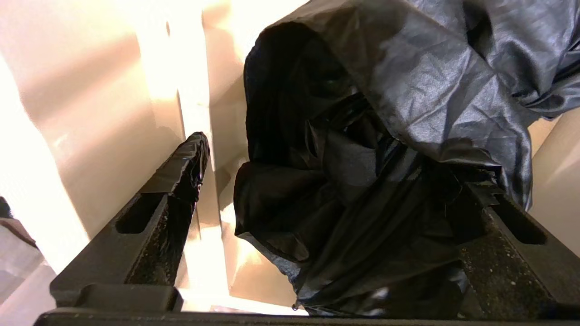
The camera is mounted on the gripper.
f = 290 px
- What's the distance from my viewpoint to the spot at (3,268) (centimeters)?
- roughly 74.6 centimetres
